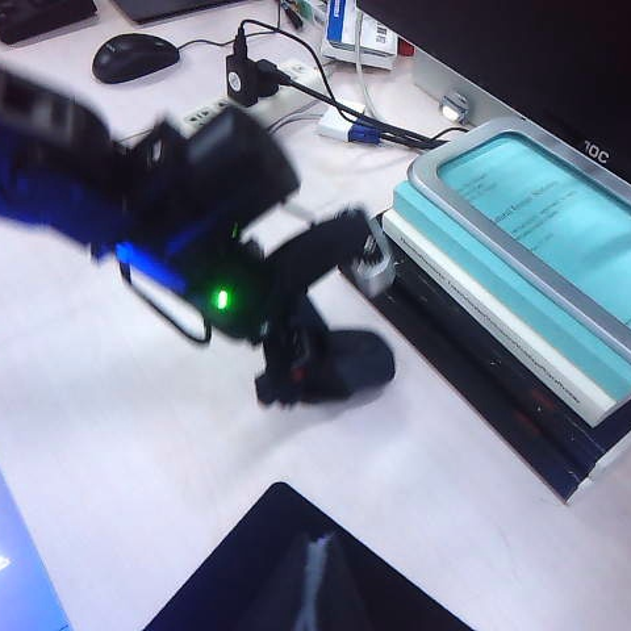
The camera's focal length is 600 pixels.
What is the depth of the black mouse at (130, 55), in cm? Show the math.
True span: about 10.0 cm
Edges: (93, 68), (169, 43)
Span in the image = sqrt((169 - 93)^2 + (68 - 43)^2) = 80 px
Depth = focal length * true span / span in the image = 600 * 10.0 / 80 = 75.0 cm
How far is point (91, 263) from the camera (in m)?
0.579
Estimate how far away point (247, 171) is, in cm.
31.2
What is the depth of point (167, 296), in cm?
56.0
